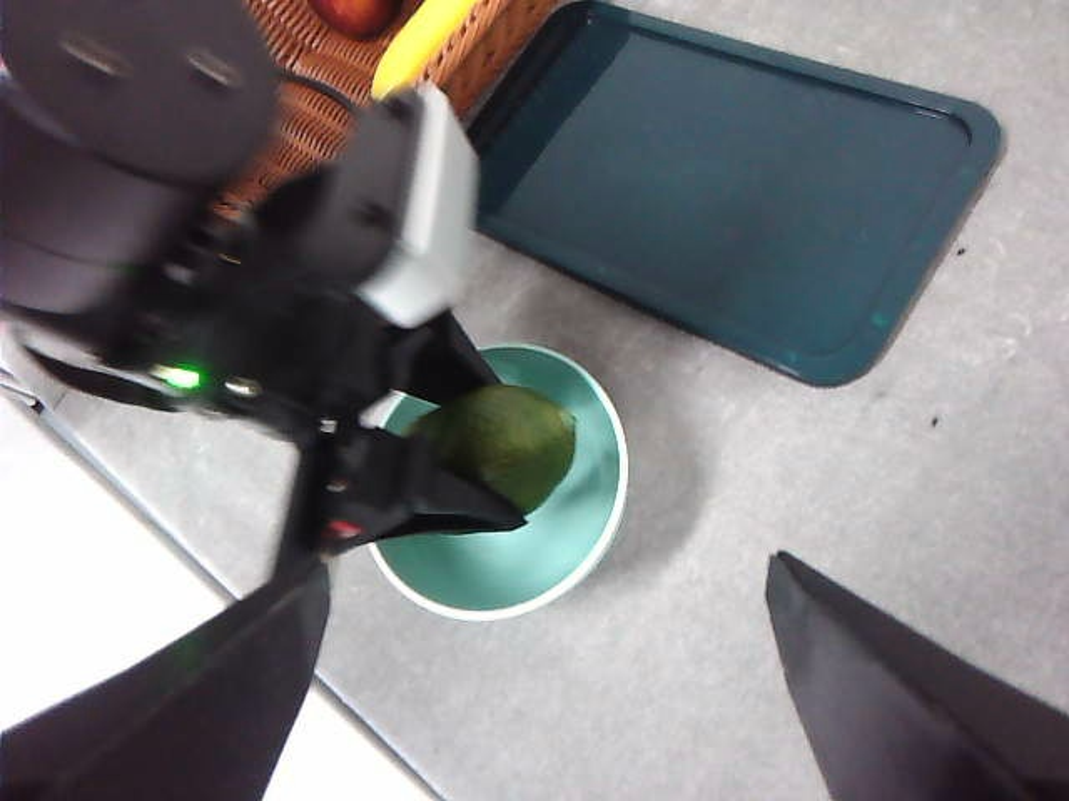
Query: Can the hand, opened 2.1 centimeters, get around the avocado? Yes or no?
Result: No
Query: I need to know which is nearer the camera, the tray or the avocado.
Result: That's the avocado.
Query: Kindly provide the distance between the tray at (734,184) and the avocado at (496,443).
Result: They're about 21.6 centimeters apart.
